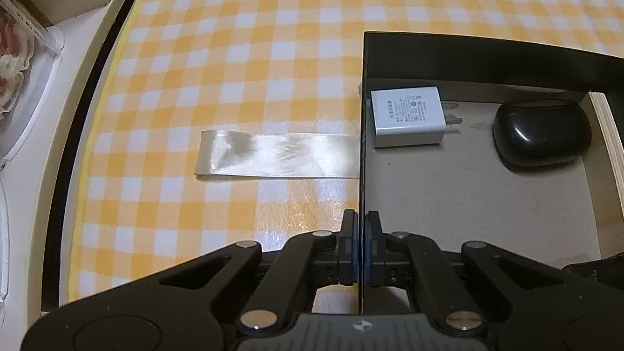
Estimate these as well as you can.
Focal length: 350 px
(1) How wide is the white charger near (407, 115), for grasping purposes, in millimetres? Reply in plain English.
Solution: The white charger near (407, 115) is roughly 47 mm across.
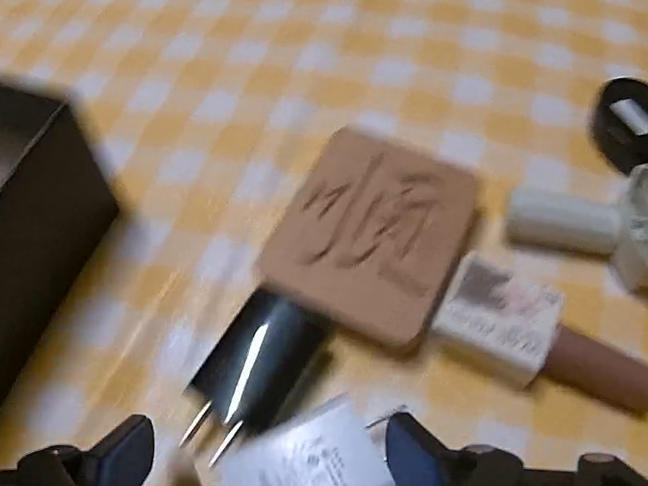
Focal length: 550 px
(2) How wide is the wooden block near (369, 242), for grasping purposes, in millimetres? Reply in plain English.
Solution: The wooden block near (369, 242) is roughly 65 mm across.
